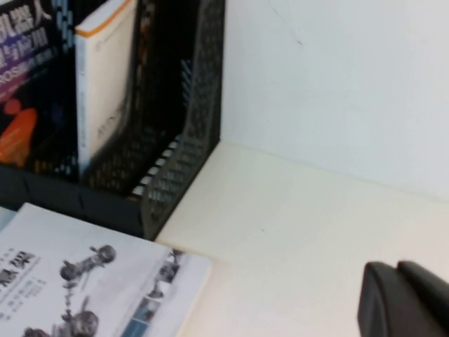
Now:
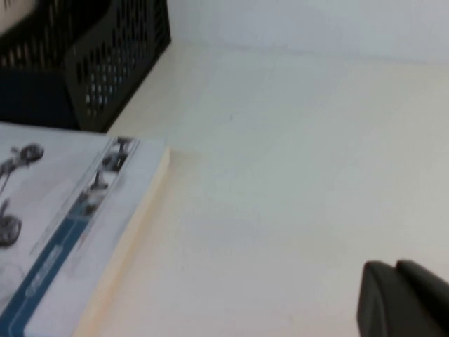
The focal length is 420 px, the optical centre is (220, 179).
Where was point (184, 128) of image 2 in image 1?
[222, 235]
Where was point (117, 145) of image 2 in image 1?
[172, 257]
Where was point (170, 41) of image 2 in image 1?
[219, 140]
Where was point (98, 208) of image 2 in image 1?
[155, 315]
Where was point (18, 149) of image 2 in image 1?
[96, 250]
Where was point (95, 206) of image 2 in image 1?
[153, 312]
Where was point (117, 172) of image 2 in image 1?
[170, 282]
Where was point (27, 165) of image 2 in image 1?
[103, 265]
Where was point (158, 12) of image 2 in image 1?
[212, 123]
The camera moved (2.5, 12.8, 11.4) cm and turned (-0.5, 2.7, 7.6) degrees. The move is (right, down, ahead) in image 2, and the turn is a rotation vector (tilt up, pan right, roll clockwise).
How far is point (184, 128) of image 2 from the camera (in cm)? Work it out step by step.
In image 1: (222, 235)
Lens distortion: small
Without the rotation = (222, 235) rotated by (0.5, -2.7, -7.6) degrees = (209, 232)
Parallax in y = 232 − 128 = 104 px
Pixels from centre = 232 − 179 = 53 px
Depth = (focal length × move down − pixels from centre × move ahead) ÷ parallax = (420 × 12.8 − 53 × 11.4) ÷ 104 = (5376 − 604.2) ÷ 104 = 4771.8 ÷ 104 = 45.9 cm
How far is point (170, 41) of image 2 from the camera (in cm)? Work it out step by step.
In image 1: (219, 140)
Lens distortion: small
Without the rotation = (219, 140) rotated by (0.5, -2.7, -7.6) degrees = (194, 138)
Parallax in y = 138 − 41 = 97 px
Pixels from centre = 138 − 179 = -41 px
Depth = (focal length × move down − pixels from centre × move ahead) ÷ parallax = (420 × 12.8 − (-41) × 11.4) ÷ 97 = (5376 − (-467.4)) ÷ 97 = 5843.4 ÷ 97 = 60.2 cm
